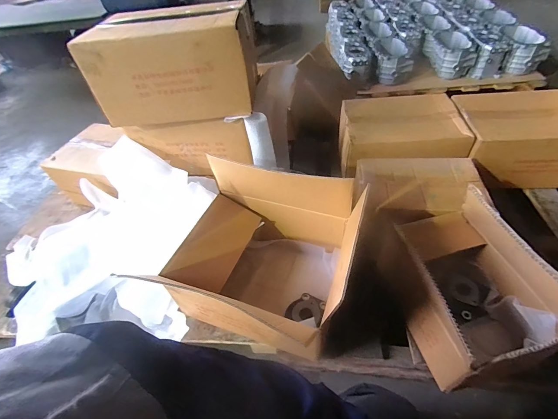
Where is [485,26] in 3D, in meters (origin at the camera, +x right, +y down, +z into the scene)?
(1.170, -1.036, 1.645)

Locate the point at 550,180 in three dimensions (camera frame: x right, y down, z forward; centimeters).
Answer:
(93.3, -10.0, 101.5)

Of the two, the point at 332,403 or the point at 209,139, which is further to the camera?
the point at 209,139

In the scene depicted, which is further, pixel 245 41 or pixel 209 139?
pixel 209 139

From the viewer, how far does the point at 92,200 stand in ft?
3.357

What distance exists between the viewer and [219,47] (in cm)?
63.1

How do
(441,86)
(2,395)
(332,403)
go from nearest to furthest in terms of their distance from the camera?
(2,395) → (332,403) → (441,86)

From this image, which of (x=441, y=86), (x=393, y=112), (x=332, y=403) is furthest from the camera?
(x=441, y=86)

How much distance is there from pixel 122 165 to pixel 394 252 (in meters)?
0.840

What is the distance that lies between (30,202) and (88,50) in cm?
120.2

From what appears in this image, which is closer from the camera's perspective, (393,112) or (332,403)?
(332,403)

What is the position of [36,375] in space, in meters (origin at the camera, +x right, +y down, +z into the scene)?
(-0.103, 0.070, 0.126)

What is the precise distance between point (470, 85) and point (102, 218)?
1.862 meters

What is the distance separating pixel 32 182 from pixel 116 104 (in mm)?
1184

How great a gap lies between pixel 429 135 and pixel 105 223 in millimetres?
1081

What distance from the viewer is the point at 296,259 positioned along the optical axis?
88.2 cm

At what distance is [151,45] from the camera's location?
644 mm

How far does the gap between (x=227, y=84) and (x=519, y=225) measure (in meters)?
1.071

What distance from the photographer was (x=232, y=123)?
2.545 feet

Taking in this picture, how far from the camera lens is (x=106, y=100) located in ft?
2.340

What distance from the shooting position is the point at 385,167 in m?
0.889

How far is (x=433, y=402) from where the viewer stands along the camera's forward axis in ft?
2.531

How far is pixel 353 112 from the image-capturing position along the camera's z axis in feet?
3.424
